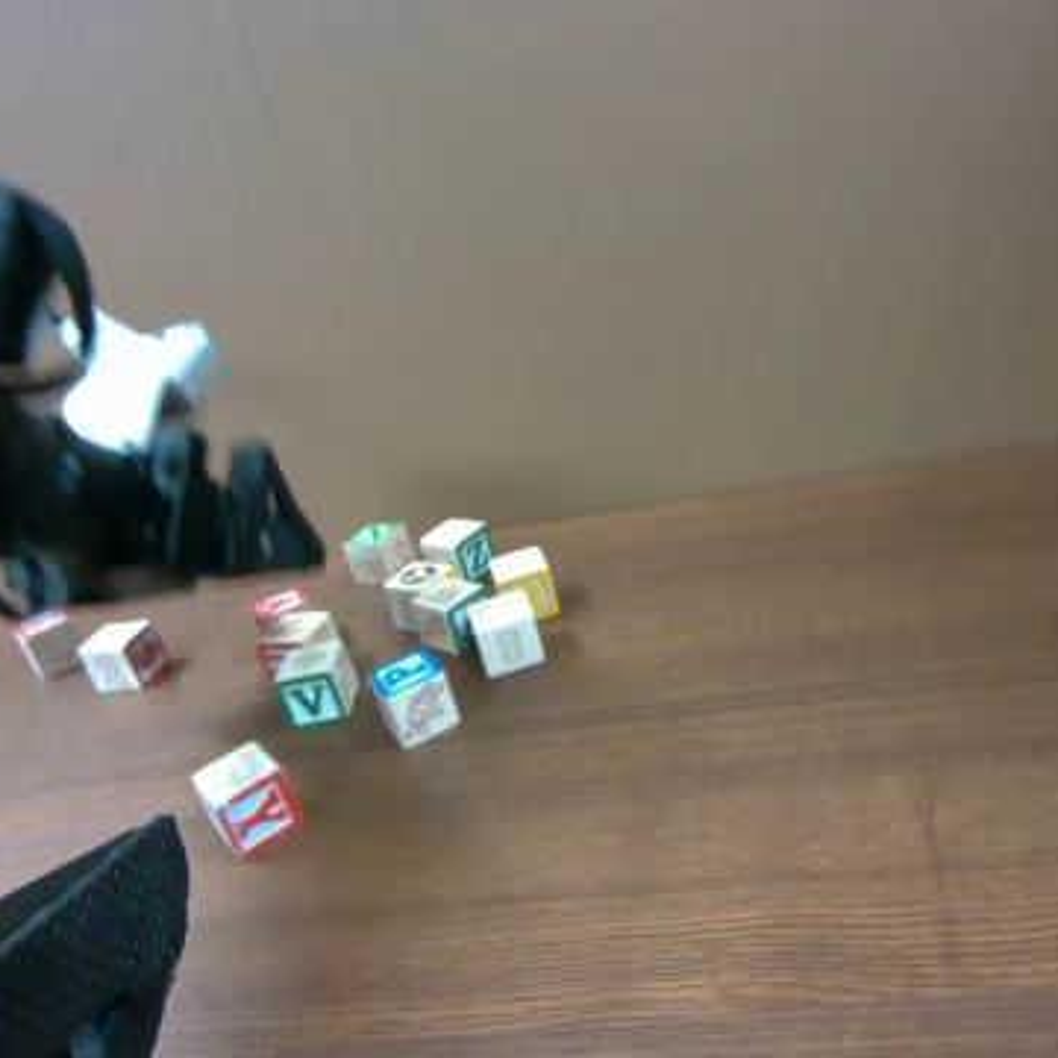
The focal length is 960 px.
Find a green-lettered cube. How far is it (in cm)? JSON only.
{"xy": [318, 686], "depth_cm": 45.9}
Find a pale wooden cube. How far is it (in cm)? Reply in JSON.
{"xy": [409, 680], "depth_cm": 43.5}
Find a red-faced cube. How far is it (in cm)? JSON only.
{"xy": [239, 783], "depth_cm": 38.3}
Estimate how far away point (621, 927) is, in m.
0.322
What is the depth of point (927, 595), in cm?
47.6
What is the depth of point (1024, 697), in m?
0.390
